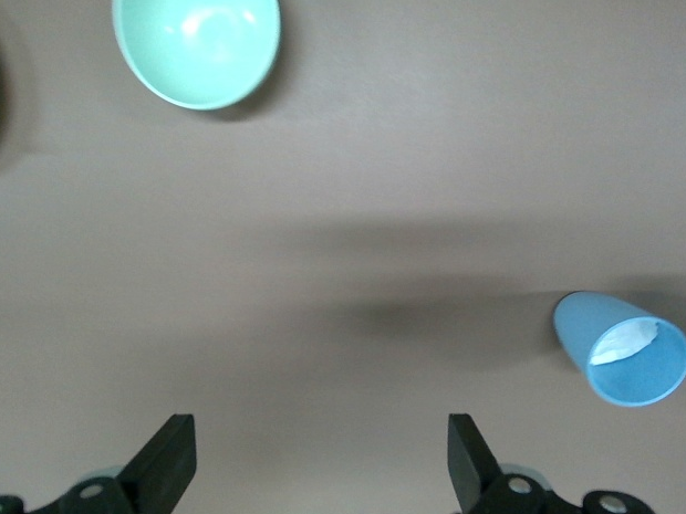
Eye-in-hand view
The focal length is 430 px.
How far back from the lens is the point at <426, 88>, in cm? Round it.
39 cm
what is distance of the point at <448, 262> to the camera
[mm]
431 mm
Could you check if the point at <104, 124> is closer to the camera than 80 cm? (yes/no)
yes
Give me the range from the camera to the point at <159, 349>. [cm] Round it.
48 cm
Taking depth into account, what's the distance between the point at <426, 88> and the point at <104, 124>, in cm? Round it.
31 cm
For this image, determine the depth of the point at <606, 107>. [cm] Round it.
39 cm
